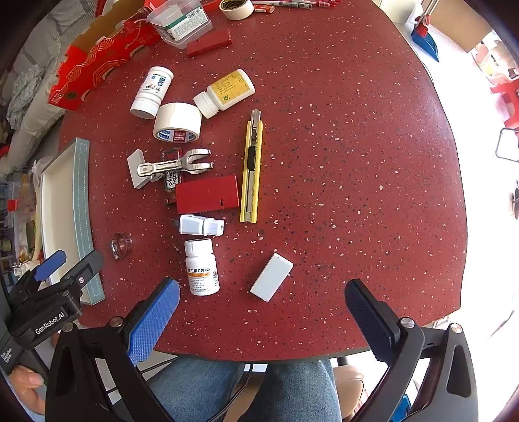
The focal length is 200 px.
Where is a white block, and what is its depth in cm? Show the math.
Position in the image: (271, 276)
Edge pixels: (261, 271), (281, 284)
Size in the image = sqrt((281 - 261)^2 + (284 - 271)^2) = 24 px
Physical size ≈ 2.4 cm
Depth = focal length * physical size / size in the image = 200 * 2.4 / 24 = 20.0 cm
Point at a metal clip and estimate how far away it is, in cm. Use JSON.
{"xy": [175, 164], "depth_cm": 19.4}
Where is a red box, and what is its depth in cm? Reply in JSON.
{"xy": [207, 193], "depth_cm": 20.1}
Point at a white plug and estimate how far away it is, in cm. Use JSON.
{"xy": [201, 225], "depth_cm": 19.0}
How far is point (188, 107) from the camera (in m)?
0.170
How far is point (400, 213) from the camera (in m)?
0.188
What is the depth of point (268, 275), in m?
0.202
